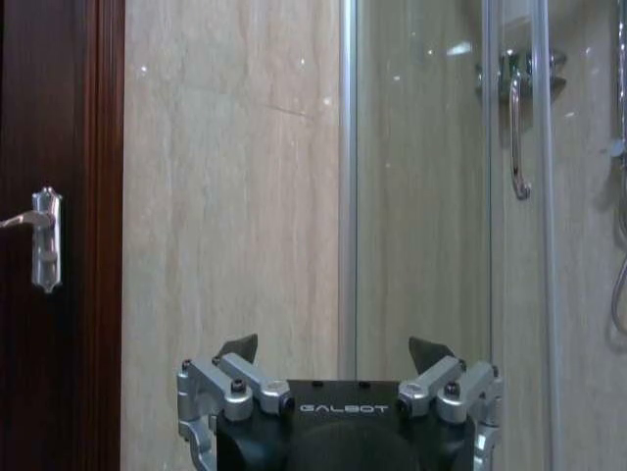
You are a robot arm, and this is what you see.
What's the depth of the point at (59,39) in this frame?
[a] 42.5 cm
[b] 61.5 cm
b
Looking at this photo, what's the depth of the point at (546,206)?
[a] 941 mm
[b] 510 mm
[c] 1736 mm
b
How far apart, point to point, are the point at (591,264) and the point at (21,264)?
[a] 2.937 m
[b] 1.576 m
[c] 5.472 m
b
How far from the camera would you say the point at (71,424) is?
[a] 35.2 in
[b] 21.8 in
b
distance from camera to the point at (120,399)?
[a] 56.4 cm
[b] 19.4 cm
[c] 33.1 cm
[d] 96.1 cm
a
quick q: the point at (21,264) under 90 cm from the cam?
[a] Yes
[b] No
a
